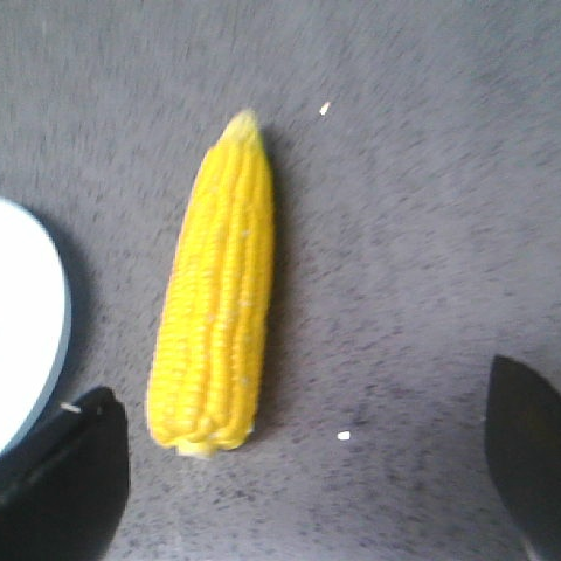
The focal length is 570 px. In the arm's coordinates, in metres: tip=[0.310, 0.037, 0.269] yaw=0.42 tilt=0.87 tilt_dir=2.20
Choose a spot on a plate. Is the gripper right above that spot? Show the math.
Plate: at (0, 309)
Going straight down, the gripper lands at: (398, 503)
Offset right in the picture ≈ -0.214 m
Offset up in the picture ≈ 0.109 m
Picture right, in the arm's axes = (cos(yaw), sin(yaw)) = (cos(0.42), sin(0.42)) = (0.913, 0.408)
Picture up, in the arm's axes = (-sin(yaw), cos(yaw)) = (-0.408, 0.913)
Move = offset right × picture right + offset up × picture up = -0.214 × (0.913, 0.408) + 0.109 × (-0.408, 0.913) = (-0.240, 0.012) m
Target = tip + move = (0.310, 0.037) + (-0.240, 0.012) = (0.070, 0.049) m
Distance to move = √((-0.240)² + 0.012²) = 0.240 m
Lined up (within 0.02 m)? 0.240 ≥ 0.02, so no
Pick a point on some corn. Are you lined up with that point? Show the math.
Corn: at (202, 392)
Going straight down, the gripper lands at: (398, 503)
Offset right in the picture ≈ -0.070 m
Offset up in the picture ≈ 0.039 m
Picture right, in the arm's axes = (cos(yaw), sin(yaw)) = (cos(0.42), sin(0.42)) = (0.913, 0.408)
Picture up, in the arm's axes = (-sin(yaw), cos(yaw)) = (-0.408, 0.913)
Move = offset right × picture right + offset up × picture up = -0.070 × (0.913, 0.408) + 0.039 × (-0.408, 0.913) = (-0.080, 0.007) m
Target = tip + move = (0.310, 0.037) + (-0.080, 0.007) = (0.230, 0.044) m
Distance to move = √((-0.080)² + 0.007²) = 0.080 m
Lined up (within 0.02 m)? 0.080 ≥ 0.02, so no
